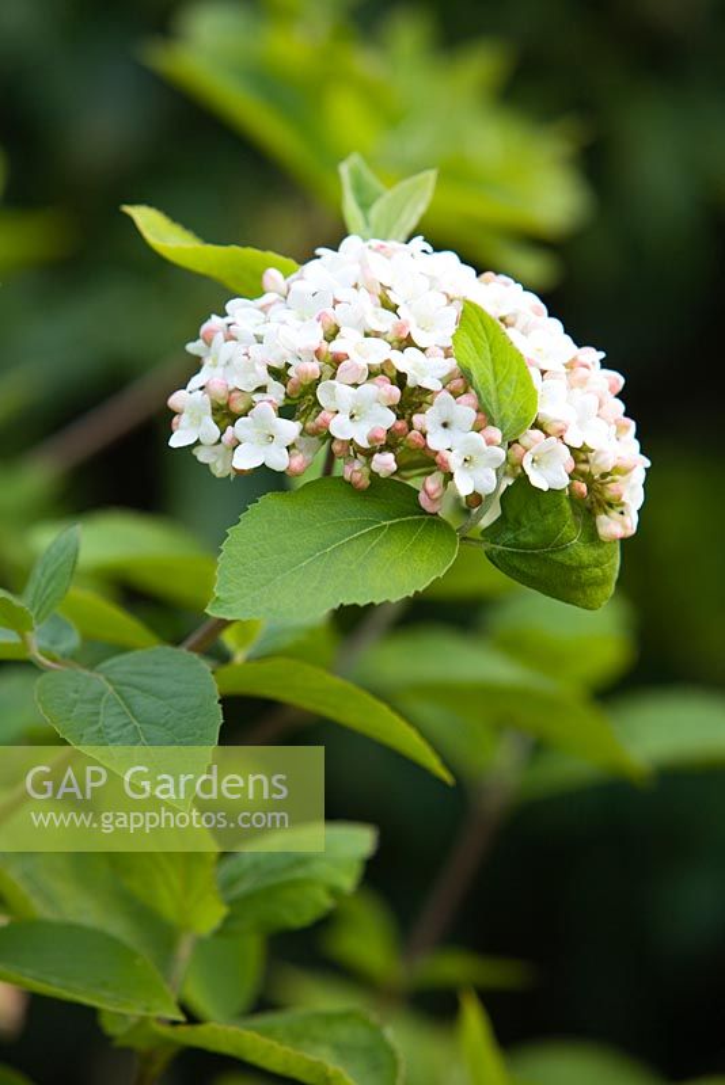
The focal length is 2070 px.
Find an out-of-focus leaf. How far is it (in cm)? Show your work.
Position in the image: (329, 703)
Endpoints: (223, 667), (448, 773)
Size in pixels = sqrt((448 - 223)^2 + (773 - 667)^2) = 249 px
Physical size: about 4.4 cm
Distance = focal length * physical size / size in pixels = 2070 * 4.4 / 249 = 36.6 cm
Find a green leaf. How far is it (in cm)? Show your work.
Position in the image: (492, 693)
Endpoints: (375, 647), (644, 766)
Size in pixels = sqrt((644 - 375)^2 + (766 - 647)^2) = 294 px
Physical size: about 6.8 cm
Distance = focal length * physical size / size in pixels = 2070 * 6.8 / 294 = 47.9 cm
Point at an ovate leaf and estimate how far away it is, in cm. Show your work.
Position in the image: (329, 552)
Endpoints: (217, 574), (451, 528)
Size in pixels = sqrt((451 - 217)^2 + (574 - 528)^2) = 238 px
Physical size: about 3.8 cm
Distance = focal length * physical size / size in pixels = 2070 * 3.8 / 238 = 33.1 cm
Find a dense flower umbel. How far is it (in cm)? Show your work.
Position in the image: (405, 387)
Endpoints: (189, 346), (633, 431)
Size in pixels = sqrt((633 - 189)^2 + (431 - 346)^2) = 452 px
Physical size: about 7.4 cm
Distance = focal length * physical size / size in pixels = 2070 * 7.4 / 452 = 33.9 cm
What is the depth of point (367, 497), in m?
0.341
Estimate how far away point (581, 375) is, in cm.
34.5
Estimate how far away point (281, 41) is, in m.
0.612
